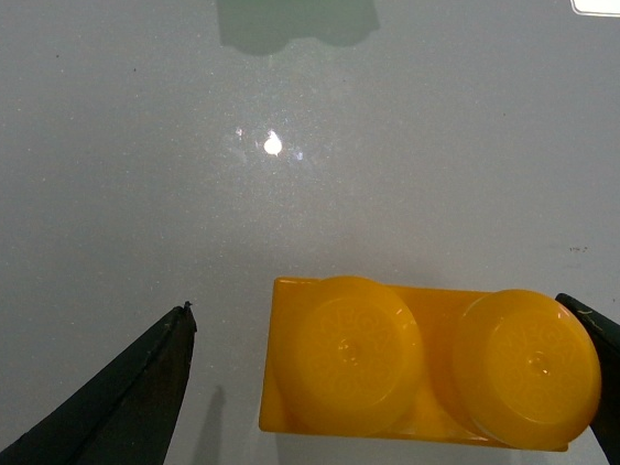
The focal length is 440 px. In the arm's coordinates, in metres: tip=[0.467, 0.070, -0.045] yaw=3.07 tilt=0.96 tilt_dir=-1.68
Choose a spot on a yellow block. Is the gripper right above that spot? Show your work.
Yellow block: pixel (431, 367)
Where the gripper would land: (359, 299)
Gap right in the picture ≈ 0.011 m
Gap up in the picture ≈ -0.016 m
Picture right, in the arm's axes = (cos(yaw), sin(yaw)) = (cos(3.07), sin(3.07)) = (-0.997, 0.072)
Picture up, in the arm's axes = (-sin(yaw), cos(yaw)) = (-0.072, -0.997)
Move = gap right * picture right + gap up * picture up = 0.011 * (-0.997, 0.072) + (-0.016) * (-0.072, -0.997) = (-0.010, 0.017) m
New position = tip + move = (0.467, 0.070) + (-0.010, 0.017) = (0.457, 0.087) m
Length of the move = sqrt((-0.010)^2 + 0.017^2) = 0.01972 m
Lined up (within 0.02 m)? 0.01972 < 0.02, so yes
